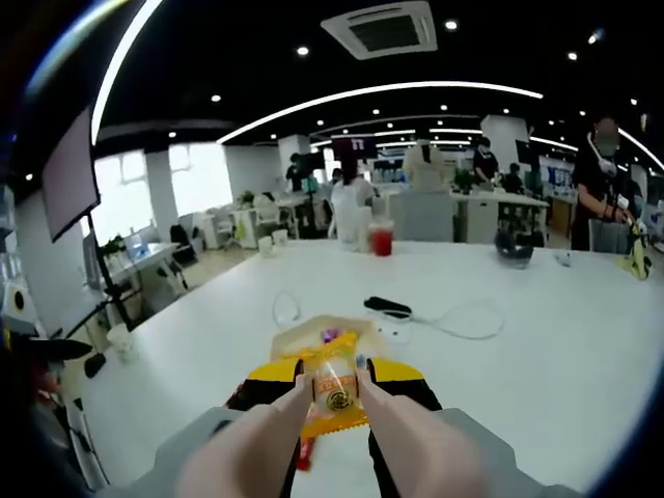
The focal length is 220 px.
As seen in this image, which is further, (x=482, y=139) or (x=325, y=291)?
(x=482, y=139)

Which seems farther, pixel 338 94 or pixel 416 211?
pixel 338 94

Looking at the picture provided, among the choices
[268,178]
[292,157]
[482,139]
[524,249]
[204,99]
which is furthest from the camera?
[268,178]

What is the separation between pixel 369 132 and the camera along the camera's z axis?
5.691 metres

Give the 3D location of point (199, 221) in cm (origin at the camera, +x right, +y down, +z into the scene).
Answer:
(-305.6, -79.7, 419.7)

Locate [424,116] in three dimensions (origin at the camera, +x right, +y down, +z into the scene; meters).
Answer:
(2.369, -3.746, 4.628)

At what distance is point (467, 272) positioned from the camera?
0.591 meters

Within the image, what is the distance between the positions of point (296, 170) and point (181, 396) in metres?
4.299

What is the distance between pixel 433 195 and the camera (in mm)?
1304

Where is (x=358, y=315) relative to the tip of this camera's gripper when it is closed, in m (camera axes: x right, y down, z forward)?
(0.040, 0.079, 0.358)

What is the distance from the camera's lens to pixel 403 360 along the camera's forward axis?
34.0 centimetres

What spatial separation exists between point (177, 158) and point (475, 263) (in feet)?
18.472

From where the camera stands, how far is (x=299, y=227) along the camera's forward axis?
3.806m

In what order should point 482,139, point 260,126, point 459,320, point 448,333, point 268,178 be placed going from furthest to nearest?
point 268,178 > point 260,126 > point 482,139 > point 459,320 > point 448,333

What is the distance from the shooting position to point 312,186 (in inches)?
152.24

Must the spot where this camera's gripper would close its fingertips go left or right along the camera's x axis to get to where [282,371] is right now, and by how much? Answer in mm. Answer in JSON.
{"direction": "left", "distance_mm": 36}

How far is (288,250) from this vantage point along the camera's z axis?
1.022 m

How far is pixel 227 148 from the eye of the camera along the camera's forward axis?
4901 mm

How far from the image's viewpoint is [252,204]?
377.3 cm

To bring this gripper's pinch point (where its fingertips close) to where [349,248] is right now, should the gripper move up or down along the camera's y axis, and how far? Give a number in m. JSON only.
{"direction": "up", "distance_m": 0.090}

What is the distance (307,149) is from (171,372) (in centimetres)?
662.0

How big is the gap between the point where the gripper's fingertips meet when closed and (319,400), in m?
0.041

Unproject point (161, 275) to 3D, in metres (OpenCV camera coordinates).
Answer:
(-1.849, 0.195, 1.776)

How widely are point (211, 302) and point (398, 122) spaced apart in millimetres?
6443

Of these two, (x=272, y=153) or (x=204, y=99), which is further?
(x=272, y=153)

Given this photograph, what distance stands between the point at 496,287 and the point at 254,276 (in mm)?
797

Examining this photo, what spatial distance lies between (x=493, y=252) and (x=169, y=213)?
536.3cm
